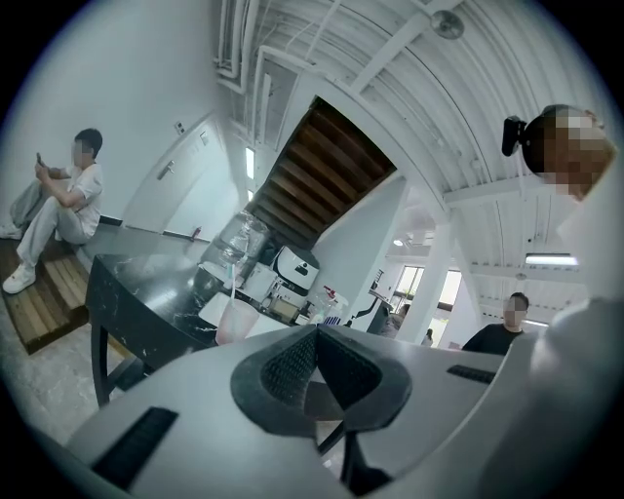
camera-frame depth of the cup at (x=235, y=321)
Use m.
About 0.25 metres from the camera.
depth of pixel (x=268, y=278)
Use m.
About 1.28 metres from the camera.
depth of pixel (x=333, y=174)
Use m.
About 1.86 metres from the camera.
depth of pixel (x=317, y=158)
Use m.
About 1.76 metres from the camera.
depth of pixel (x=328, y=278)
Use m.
About 1.77 metres from the camera.
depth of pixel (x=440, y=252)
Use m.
About 1.49 metres from the camera.
